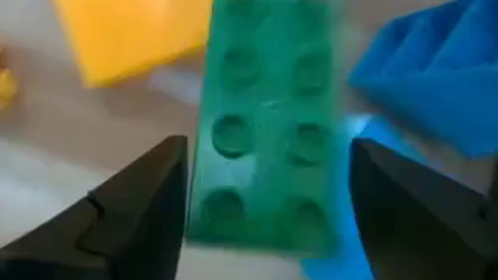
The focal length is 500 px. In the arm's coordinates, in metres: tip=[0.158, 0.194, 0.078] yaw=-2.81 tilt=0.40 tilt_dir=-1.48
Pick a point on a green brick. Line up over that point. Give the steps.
Green brick: at (261, 114)
Going straight down, the gripper lands at: (271, 155)
Gap right in the image ≈ -0.004 m
Gap up in the image ≈ 0.010 m
Image right, in the arm's axes = (cos(yaw), sin(yaw)) = (cos(-2.81), sin(-2.81)) = (-0.946, -0.326)
Image up, in the arm's axes = (-sin(yaw), cos(yaw)) = (0.326, -0.946)
Move = gap right × image right + gap up × image up = -0.004 × (-0.946, -0.326) + 0.010 × (0.326, -0.946) = (0.007, -0.008) m
New position = tip + move = (0.158, 0.194) + (0.007, -0.008) = (0.165, 0.186) m
Distance to move = √(0.007² + (-0.008)²) = 0.011 m
Lined up before moving (within 0.02 m)? 0.011 < 0.02, so yes
